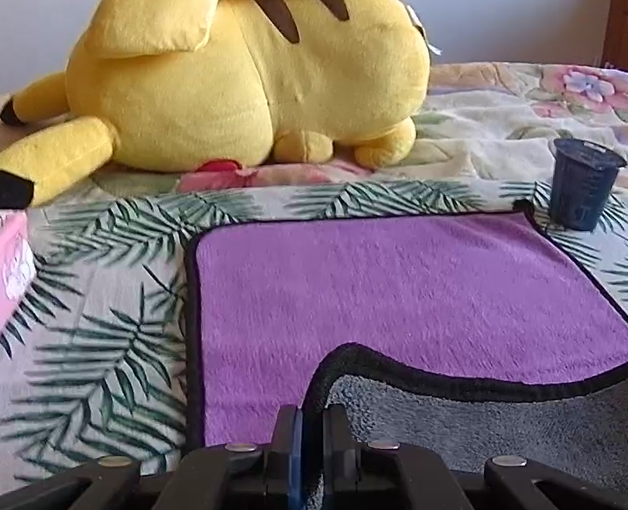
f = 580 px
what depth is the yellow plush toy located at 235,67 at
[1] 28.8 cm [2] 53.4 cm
2
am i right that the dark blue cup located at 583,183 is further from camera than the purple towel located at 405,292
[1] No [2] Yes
2
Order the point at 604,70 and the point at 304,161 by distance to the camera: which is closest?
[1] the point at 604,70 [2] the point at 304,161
2
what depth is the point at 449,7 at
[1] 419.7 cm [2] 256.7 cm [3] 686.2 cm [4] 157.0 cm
4
